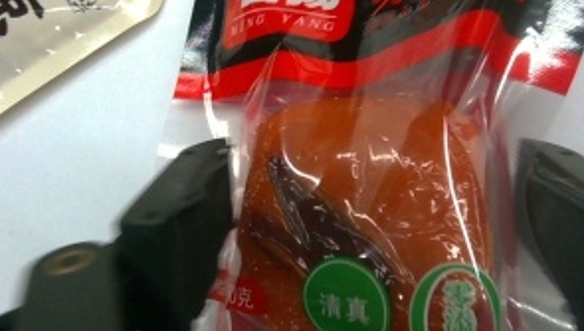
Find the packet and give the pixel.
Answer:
(383, 151)

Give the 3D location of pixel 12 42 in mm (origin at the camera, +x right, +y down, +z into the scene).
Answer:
(-87, -39, 142)

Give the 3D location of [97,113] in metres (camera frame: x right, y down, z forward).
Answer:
(-0.061, -0.016, 0.142)

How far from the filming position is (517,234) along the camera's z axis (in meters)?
0.087

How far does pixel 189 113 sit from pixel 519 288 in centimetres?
10.0

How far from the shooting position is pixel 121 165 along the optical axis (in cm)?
13.6

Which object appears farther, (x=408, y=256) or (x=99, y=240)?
(x=99, y=240)

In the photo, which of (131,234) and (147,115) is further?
(147,115)

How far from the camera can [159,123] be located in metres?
0.136

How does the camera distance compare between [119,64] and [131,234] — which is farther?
[119,64]

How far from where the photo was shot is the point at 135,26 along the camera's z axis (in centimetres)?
14.5

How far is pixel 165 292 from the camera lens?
0.070 m

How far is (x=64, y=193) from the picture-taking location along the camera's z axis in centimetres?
13.9

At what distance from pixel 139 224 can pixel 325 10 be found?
5.9 centimetres

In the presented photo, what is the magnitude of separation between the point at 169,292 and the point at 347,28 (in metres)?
0.062

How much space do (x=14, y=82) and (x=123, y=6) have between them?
41mm

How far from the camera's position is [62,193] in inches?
5.46

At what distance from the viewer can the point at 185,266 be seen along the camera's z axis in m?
0.071
